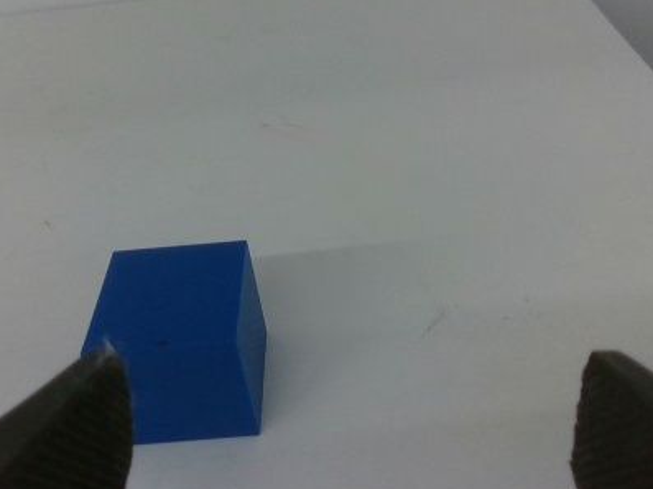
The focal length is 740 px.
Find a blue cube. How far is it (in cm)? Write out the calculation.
Pixel: (178, 318)
Edge pixels: (167, 248), (182, 440)
Apparent size = √((182 − 167)² + (440 − 248)²) = 193 px
True size ≈ 7.0 cm
Depth = focal length × true size ÷ apparent size = 740 × 7.0 ÷ 193 = 26.8 cm
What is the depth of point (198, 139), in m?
0.44
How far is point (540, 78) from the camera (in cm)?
45.3
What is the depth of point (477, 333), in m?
0.30
